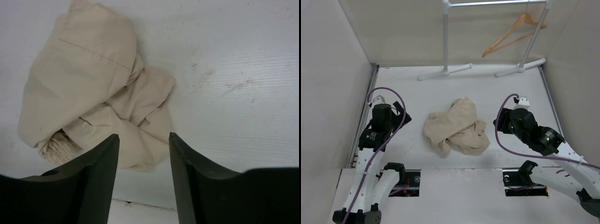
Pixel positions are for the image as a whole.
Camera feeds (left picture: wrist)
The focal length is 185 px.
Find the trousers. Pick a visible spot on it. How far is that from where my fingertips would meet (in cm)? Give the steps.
Where the fingertips would meet: pixel (143, 137), depth ≈ 14.9 cm
Trousers: pixel (88, 79), depth ≈ 28.1 cm
Forward = object depth − fingertip depth = 28.1 − 14.9 = 13.2 cm
Right of the fingertips ≈ -8.9 cm
Down from the fingertips ≈ -7.1 cm
Distance = √(forward² + right² + down²) = √(13.2² + (-8.9)² + (-7.1)²) = 17.4 cm
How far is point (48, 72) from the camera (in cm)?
29.4
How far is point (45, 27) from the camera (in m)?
0.463
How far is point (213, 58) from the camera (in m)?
0.330
